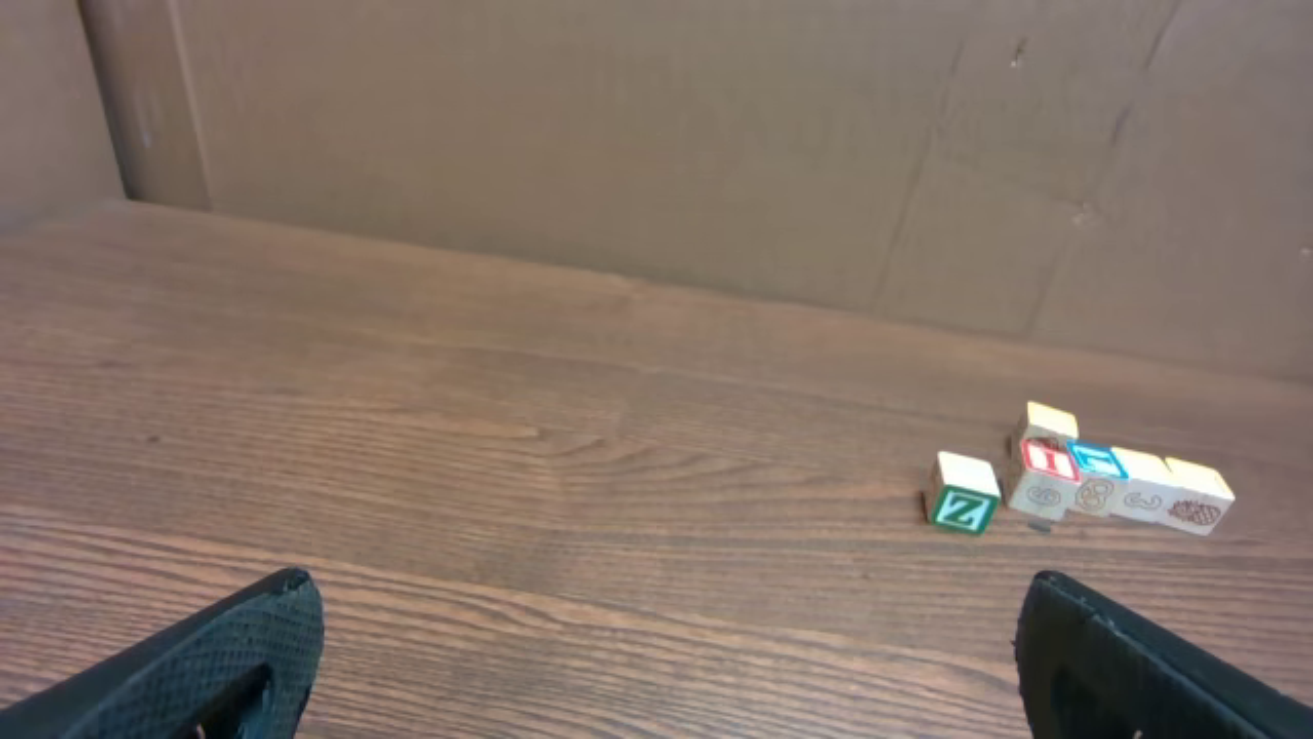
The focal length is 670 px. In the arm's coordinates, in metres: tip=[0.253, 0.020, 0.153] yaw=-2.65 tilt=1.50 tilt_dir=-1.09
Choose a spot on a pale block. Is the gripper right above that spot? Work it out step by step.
Pale block: pixel (1151, 495)
Where the gripper would land: below the picture
Gap right in the picture: about 0.318 m
Gap up in the picture: about 0.238 m
Picture right, in the arm's axes = (cos(yaw), sin(yaw)) = (cos(-2.65), sin(-2.65)) = (-0.882, -0.472)
Picture up, in the arm's axes = (-sin(yaw), cos(yaw)) = (0.472, -0.882)
Move = gap right * picture right + gap up * picture up = 0.318 * (-0.882, -0.472) + 0.238 * (0.472, -0.882) = (-0.168, -0.360) m
Target = tip + move = (0.253, 0.020) + (-0.168, -0.360) = (0.085, -0.340) m
Length of the move = sqrt((-0.168)^2 + (-0.360)^2) = 0.397 m
Lined up (within 0.02 m)? 0.397 >= 0.02, so no
